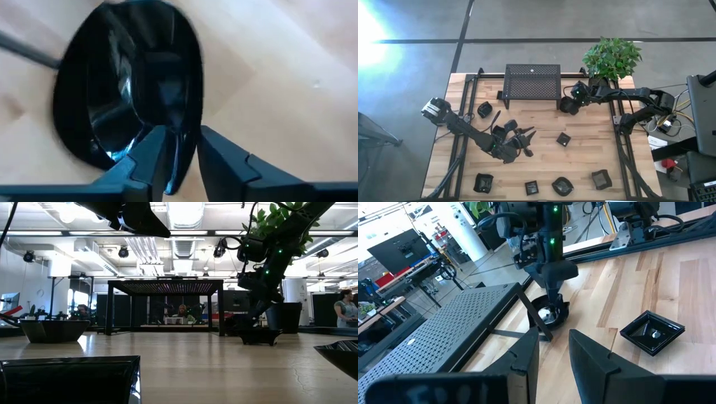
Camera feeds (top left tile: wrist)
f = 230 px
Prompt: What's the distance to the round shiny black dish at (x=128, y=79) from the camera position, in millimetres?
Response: 134 millimetres.

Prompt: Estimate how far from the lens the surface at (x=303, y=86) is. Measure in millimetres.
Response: 155 millimetres.

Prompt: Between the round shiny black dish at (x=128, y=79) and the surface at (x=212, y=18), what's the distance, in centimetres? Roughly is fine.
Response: 7 centimetres.

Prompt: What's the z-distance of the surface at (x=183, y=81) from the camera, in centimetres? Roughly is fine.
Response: 12 centimetres.

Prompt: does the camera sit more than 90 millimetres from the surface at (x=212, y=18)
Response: Yep.

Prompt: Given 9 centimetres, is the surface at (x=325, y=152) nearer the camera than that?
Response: Nope.

